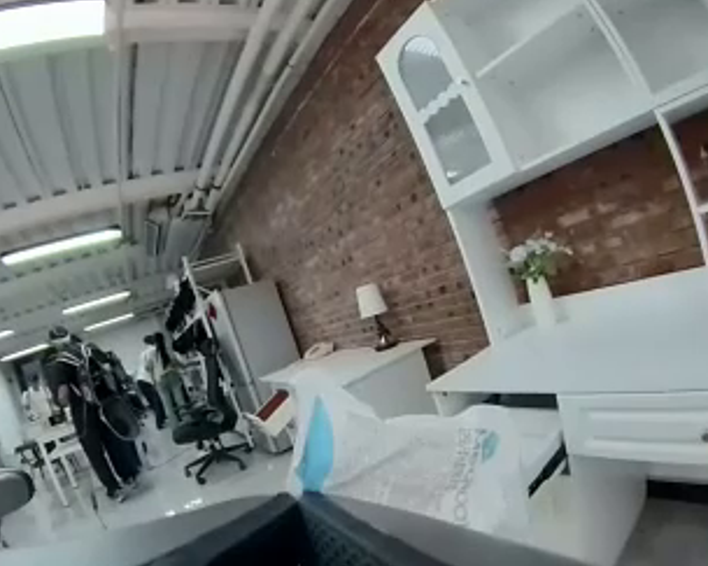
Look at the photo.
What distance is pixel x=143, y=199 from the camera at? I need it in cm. 312.4 cm, roughly.
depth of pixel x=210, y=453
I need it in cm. 271.5 cm or so.
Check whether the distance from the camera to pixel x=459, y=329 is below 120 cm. no
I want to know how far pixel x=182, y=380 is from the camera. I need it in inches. That's 169.8 in.
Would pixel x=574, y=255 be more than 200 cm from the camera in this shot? no
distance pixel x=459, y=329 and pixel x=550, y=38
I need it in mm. Best guess: 1253 mm.
